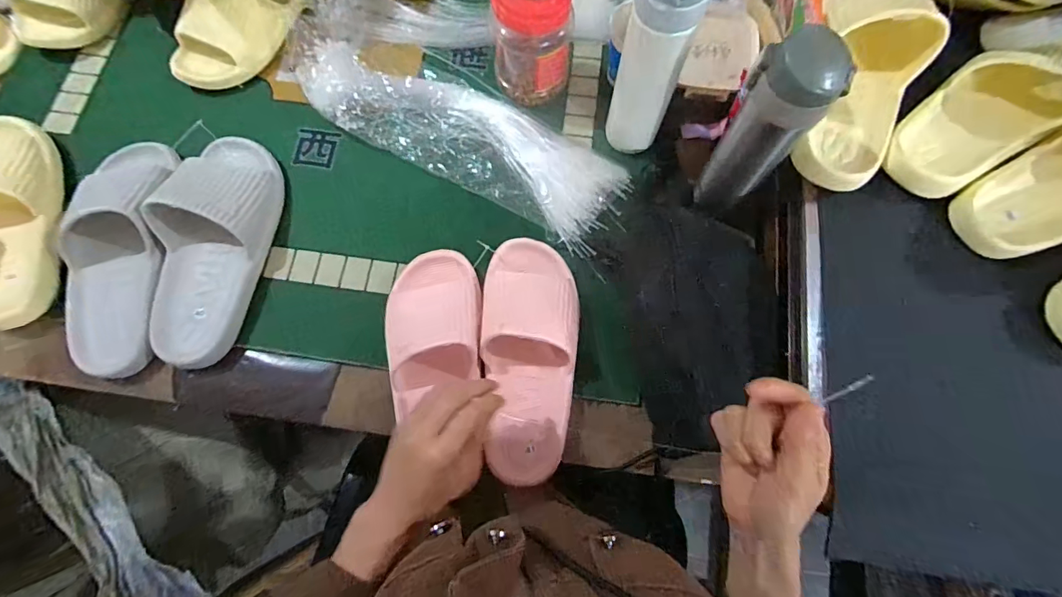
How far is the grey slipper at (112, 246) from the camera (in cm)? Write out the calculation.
Edge pixels: (129, 144), (96, 377)
True size across the view ≈ 26.2 cm
Size in the image = √((129 − 96)² + (377 − 144)²) = 235 px
Focal length ≈ 450 px
Distance = focal length × true size ÷ size in the image = 450 × 26.2 ÷ 235 = 50.2 cm
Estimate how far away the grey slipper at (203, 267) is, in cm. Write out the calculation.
Edge pixels: (235, 136), (162, 360)
True size across the view ≈ 26.4 cm
Size in the image = √((235 − 162)² + (360 − 136)²) = 236 px
Distance = focal length × true size ÷ size in the image = 450 × 26.4 ÷ 236 = 50.3 cm
